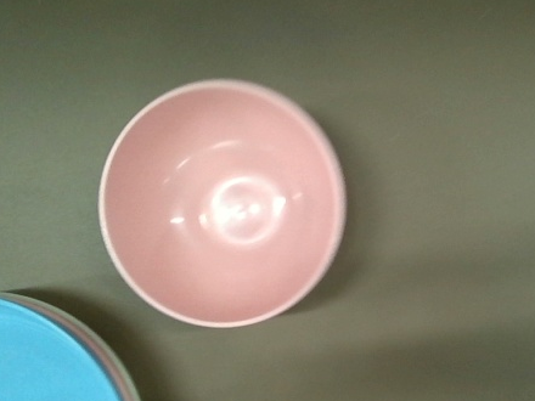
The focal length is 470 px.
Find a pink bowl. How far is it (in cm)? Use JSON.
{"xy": [223, 195], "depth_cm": 30.4}
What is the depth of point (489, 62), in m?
0.306
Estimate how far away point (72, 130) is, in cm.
31.3
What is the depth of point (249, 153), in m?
0.297
